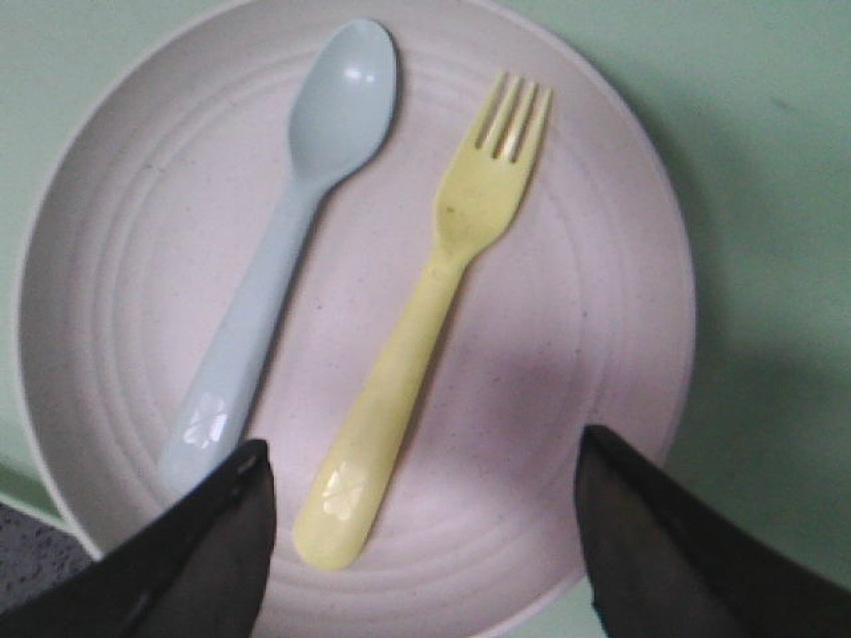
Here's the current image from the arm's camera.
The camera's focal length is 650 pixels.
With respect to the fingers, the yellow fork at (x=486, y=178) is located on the right.
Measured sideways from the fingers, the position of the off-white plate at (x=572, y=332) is 0.043 m to the right.
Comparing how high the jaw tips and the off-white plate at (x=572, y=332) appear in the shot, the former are lower.
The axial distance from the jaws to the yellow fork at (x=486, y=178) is 0.110 m.
